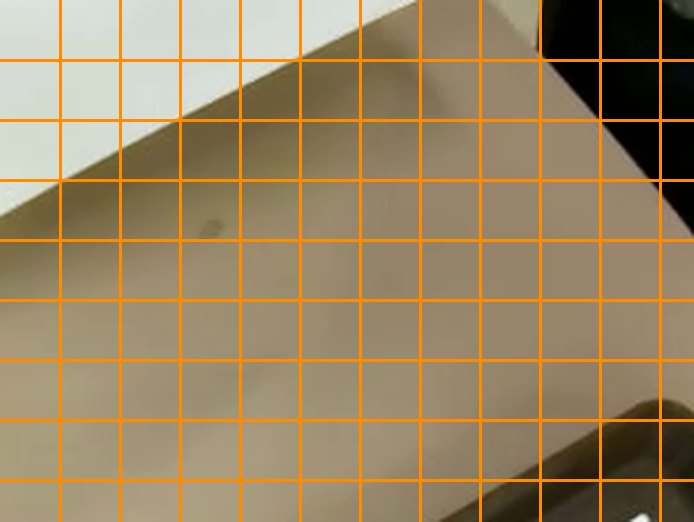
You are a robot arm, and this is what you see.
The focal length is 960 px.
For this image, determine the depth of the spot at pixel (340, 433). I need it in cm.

46.9 cm

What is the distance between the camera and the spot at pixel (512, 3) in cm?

184.9 cm

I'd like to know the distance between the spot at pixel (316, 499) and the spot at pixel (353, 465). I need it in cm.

2.5 cm

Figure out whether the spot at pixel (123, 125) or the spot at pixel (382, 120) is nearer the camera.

the spot at pixel (123, 125)

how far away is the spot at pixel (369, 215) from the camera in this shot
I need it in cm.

53.1 cm

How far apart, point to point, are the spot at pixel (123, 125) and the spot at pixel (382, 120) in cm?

18.4 cm

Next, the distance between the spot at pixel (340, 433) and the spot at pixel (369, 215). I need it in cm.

12.7 cm

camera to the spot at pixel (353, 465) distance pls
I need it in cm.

46.1 cm

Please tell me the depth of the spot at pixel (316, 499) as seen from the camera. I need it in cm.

45.2 cm

